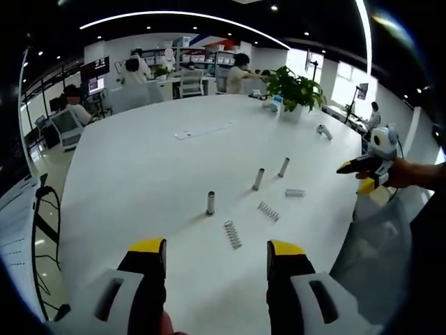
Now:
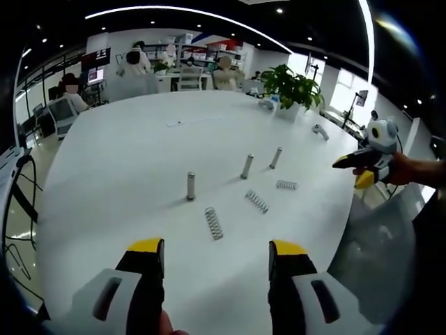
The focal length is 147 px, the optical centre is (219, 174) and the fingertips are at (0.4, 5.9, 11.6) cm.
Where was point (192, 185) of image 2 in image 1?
[212, 202]
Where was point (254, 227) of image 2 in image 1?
[267, 235]
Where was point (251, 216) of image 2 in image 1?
[264, 225]
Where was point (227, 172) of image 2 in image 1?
[240, 184]
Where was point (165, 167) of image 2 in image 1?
[181, 183]
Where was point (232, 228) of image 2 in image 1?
[249, 238]
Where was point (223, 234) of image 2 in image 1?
[241, 243]
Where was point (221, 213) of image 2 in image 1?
[238, 225]
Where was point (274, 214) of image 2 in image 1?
[285, 222]
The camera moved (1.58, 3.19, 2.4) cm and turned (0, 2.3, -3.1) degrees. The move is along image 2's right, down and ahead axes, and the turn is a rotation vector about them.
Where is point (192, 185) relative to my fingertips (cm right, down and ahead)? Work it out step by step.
In image 1: (212, 202)
Lens distortion: small
Corrected for the turn = (212, 202) rotated by (0, -2.3, 3.1) degrees = (205, 202)
Parallax in y = 202 - 185 = 17 px
Pixels from centre = 202 - 174 = 28 px
Depth = (focal length * move down - pixels from centre * move ahead) / parallax = (147 * 3.19 - 28 * 2.4) / 17 = (468.93 - 67.2) / 17 = 401.73 / 17 = 23.6 cm
Right of the camera = (x - centre x) * depth / focal length = (192 - 219) * 23.6 / 147 = -4.3 cm
Down from the camera = (y - centre y) * depth / focal length = (185 - 174) * 23.6 / 147 = 1.8 cm
From the fingertips = (right, down, depth) - fingertips = (-4.3, 1.8, 23.6) - (0.4, 5.9, 11.6) = (-4.7, -4.1, 12.0) cm
If I closed now, would that point be between the fingertips? no
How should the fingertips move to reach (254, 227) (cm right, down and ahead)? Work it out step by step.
In image 1: (267, 235)
Lens distortion: too large to triangulate
Estimated depth ≈ 23.1 cm
Right of the camera ≈ 5.9 cm
Down from the camera ≈ 8.8 cm
From the fingertips = (right, down, depth) - fingertips = (5.9, 8.8, 23.1) - (0.4, 5.9, 11.6) = (5.5, 2.9, 11.5) cm
If I closed now, would that point be between the fingertips? no
